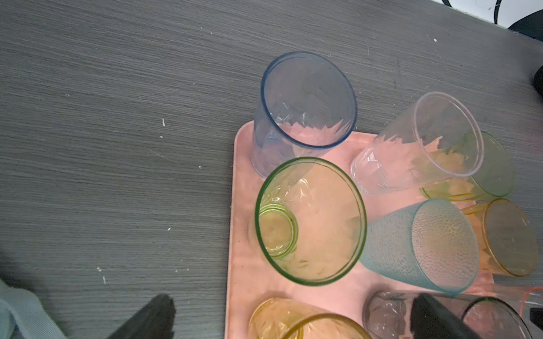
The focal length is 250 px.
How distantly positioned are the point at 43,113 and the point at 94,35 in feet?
0.356

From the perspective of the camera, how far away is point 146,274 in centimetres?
26.5

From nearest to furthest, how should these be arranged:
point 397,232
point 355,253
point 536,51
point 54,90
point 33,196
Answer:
point 355,253
point 397,232
point 33,196
point 54,90
point 536,51

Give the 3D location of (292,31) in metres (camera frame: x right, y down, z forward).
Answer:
(0.037, -0.209, 0.400)

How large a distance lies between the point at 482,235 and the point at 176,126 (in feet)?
1.248

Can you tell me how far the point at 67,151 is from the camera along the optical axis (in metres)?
0.282

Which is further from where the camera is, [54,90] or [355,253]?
[54,90]

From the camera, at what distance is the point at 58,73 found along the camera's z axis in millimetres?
302

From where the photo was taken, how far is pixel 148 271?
0.874 feet

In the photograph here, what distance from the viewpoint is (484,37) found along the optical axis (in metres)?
0.529

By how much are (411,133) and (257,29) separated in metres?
0.280

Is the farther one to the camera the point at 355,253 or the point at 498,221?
the point at 498,221

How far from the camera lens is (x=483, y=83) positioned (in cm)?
48.2

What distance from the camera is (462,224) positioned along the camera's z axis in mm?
230

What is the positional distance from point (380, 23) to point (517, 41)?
0.415 meters

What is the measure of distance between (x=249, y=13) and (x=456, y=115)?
0.321 meters

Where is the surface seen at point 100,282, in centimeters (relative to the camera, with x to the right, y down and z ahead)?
(-16.4, 10.3, 25.6)

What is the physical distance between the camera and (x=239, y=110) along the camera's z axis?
13.39 inches

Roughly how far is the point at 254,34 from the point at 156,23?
0.134 metres

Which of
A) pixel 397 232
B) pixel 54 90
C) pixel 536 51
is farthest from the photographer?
pixel 536 51

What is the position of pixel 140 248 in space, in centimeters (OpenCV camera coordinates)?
(-13.4, 7.6, 27.1)

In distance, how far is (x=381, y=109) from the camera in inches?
15.69

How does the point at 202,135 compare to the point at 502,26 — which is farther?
the point at 502,26
